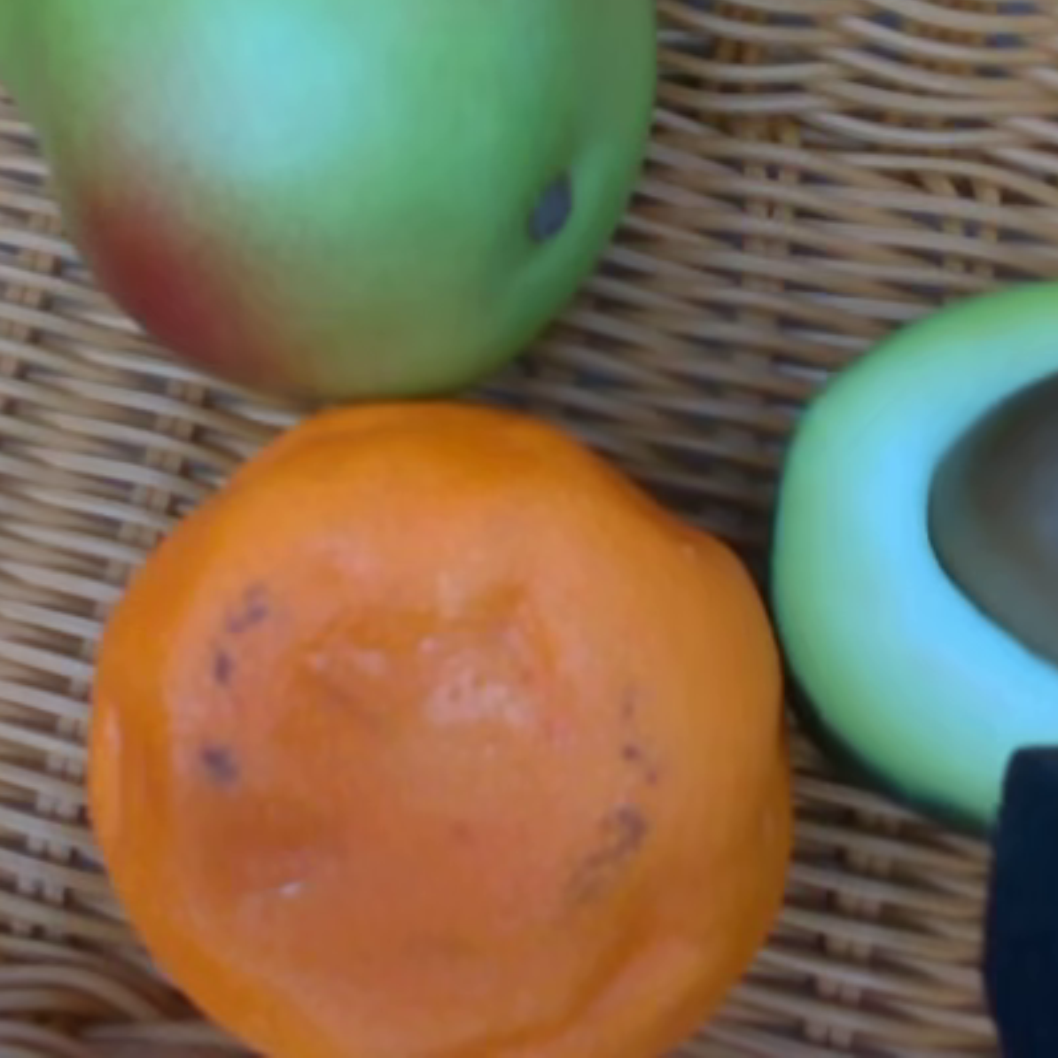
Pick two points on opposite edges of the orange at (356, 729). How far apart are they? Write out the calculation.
Real size ≈ 6.8 cm
Endpoints: (91, 729), (782, 729)
Size in the image = 782 - 91 = 691 px
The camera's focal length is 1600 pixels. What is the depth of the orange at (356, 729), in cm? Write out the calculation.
Depth = focal length * real size / size in the image = 1600 * 6.8 / 691 = 15.7 cm
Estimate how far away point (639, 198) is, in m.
0.212
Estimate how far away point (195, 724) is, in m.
0.152
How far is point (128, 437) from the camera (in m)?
0.210
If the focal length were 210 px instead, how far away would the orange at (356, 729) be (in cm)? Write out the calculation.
Depth = focal length * real size / size in the image = 210 * 6.8 / 691 = 2.1 cm
